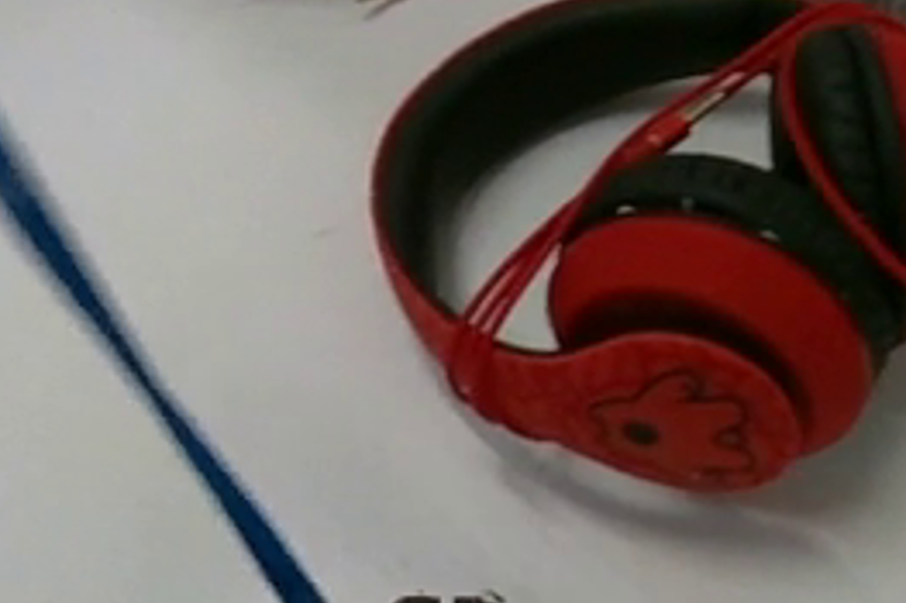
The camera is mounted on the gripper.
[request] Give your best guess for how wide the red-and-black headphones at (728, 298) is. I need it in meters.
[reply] About 0.146 meters
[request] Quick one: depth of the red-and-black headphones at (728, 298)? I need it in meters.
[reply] About 0.316 meters
